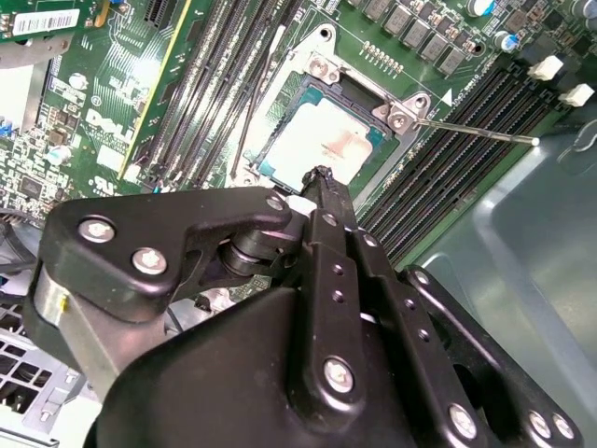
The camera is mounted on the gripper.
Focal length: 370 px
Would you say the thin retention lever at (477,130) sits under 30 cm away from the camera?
Yes.
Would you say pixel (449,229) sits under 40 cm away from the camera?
Yes.
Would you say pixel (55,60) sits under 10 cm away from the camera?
No.
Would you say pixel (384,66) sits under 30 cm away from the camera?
Yes.
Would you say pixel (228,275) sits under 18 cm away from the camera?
Yes.
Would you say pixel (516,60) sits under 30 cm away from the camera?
Yes.
